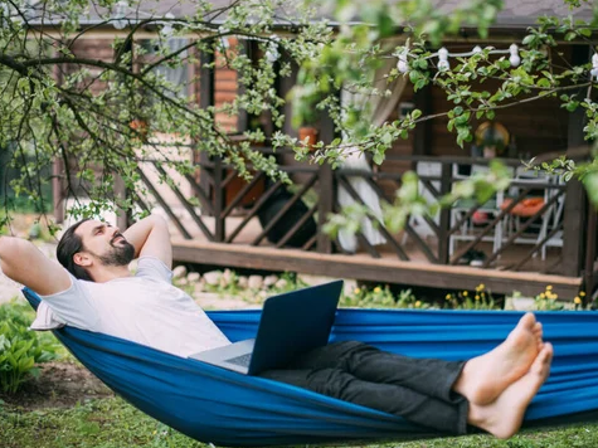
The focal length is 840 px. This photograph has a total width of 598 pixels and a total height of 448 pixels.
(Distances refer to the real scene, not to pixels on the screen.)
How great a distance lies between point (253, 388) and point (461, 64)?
1.25 meters

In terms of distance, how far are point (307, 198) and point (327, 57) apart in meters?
6.07

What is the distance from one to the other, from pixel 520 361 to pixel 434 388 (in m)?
0.23

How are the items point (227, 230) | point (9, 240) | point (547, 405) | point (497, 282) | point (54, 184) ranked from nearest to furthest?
point (547, 405), point (9, 240), point (497, 282), point (227, 230), point (54, 184)

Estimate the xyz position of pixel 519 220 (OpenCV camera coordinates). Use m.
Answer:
(1.73, -0.02, 6.54)

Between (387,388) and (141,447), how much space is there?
5.17 ft

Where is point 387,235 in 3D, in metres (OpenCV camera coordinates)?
(0.66, 0.09, 6.20)

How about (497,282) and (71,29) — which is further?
(497,282)

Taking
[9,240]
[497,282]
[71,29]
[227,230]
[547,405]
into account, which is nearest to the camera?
[547,405]

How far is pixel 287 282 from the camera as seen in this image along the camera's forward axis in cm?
649

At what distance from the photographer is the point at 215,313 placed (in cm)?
301

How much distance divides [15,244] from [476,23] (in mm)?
1685

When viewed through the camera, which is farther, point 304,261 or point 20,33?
point 304,261

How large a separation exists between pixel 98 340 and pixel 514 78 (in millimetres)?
1482

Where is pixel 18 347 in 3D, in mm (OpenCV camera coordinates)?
(-1374, 607, 4105)

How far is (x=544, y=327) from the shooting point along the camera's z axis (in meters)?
2.49

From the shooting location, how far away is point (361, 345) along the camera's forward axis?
2512 mm

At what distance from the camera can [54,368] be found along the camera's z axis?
4545mm

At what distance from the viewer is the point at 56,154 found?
3.89 m

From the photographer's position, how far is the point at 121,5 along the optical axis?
609 centimetres

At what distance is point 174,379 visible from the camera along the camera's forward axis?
2.44 meters

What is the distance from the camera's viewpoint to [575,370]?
2.39 metres

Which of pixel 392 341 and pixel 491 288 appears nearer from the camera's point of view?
pixel 392 341
